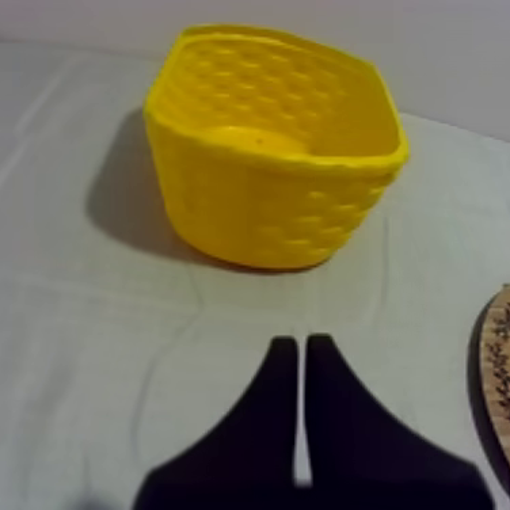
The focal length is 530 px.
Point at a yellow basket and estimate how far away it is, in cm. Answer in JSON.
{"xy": [327, 143], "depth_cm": 52.2}
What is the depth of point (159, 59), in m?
0.650
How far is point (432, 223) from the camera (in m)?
0.526
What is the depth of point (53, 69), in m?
0.581
